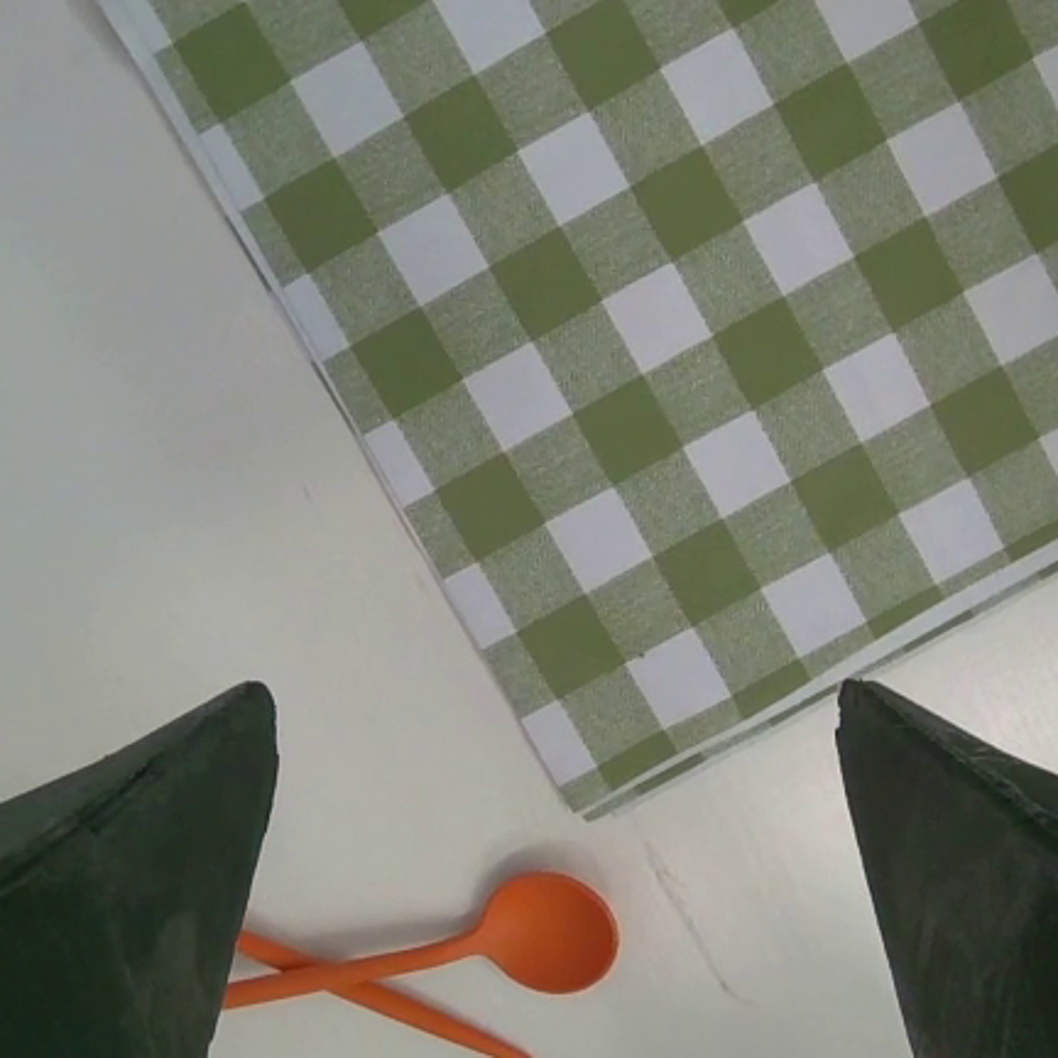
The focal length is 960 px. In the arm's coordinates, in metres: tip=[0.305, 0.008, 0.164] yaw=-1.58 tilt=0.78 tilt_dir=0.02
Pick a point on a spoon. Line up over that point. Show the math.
Spoon: at (547, 929)
Spot straight below the gripper: (579, 600)
Gap right in the image ≈ -0.011 m
Gap up in the image ≈ -0.106 m
Image right, in the arm's axes = (cos(yaw), sin(yaw)) = (cos(-1.58), sin(-1.58)) = (-0.009, -1.000)
Image up, in the arm's axes = (-sin(yaw), cos(yaw)) = (1.000, -0.009)
Move = gap right × image right + gap up × image up = -0.011 × (-0.009, -1.000) + (-0.106) × (1.000, -0.009) = (-0.106, 0.012) m
Goal = tip + move = (0.305, 0.008) + (-0.106, 0.012) = (0.199, 0.020) m
Distance to move = √((-0.106)² + 0.012²) = 0.107 m
Lined up before the move (within 0.02 m)? 0.107 ≥ 0.02, so no
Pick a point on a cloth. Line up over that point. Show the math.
Cloth: at (748, 331)
Spot straight below the gripper: (579, 600)
Gap right in the image ≈ 0.052 m
Gap up in the image ≈ 0.081 m
Image right, in the arm's axes = (cos(yaw), sin(yaw)) = (cos(-1.58), sin(-1.58)) = (-0.009, -1.000)
Image up, in the arm's axes = (-sin(yaw), cos(yaw)) = (1.000, -0.009)
Move = gap right × image right + gap up × image up = 0.052 × (-0.009, -1.000) + 0.081 × (1.000, -0.009) = (0.081, -0.053) m
Goal = tip + move = (0.305, 0.008) + (0.081, -0.053) = (0.386, -0.045) m
Distance to move = √(0.081² + (-0.053)²) = 0.097 m
Lined up before the move (within 0.02 m)? 0.097 ≥ 0.02, so no
